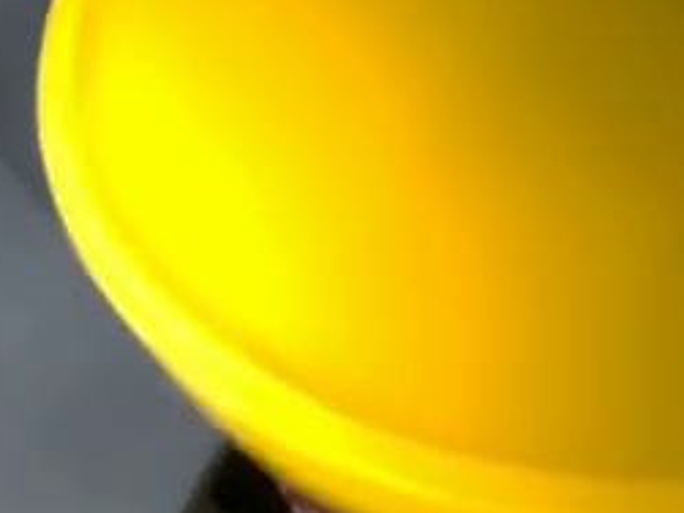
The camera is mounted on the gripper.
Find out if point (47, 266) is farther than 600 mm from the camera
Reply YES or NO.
NO
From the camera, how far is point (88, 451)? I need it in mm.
281
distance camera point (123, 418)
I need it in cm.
28.4
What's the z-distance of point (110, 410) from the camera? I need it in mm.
287
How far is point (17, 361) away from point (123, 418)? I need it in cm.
4.4
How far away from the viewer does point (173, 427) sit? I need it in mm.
280
